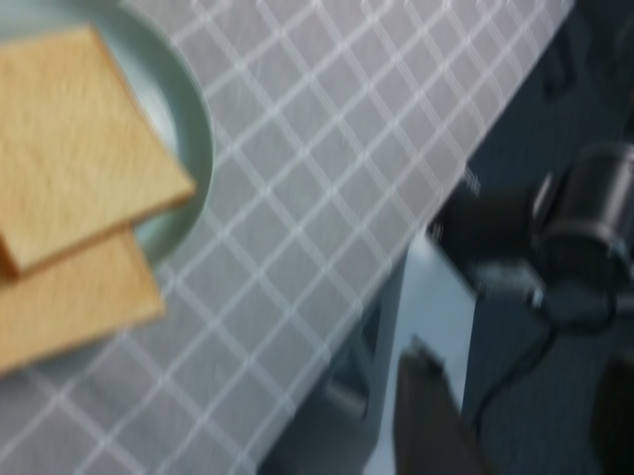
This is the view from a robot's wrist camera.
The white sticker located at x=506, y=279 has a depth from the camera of 51.4 cm.
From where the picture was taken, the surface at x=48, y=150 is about 29.0 cm away.
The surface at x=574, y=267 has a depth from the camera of 46.1 cm.
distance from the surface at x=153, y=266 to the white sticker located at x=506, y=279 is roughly 30.6 cm
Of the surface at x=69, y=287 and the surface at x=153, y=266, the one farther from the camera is the surface at x=153, y=266.
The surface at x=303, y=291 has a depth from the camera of 43.8 cm.
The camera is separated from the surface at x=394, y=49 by 53.1 cm.
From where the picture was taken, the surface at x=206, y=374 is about 38.1 cm away.
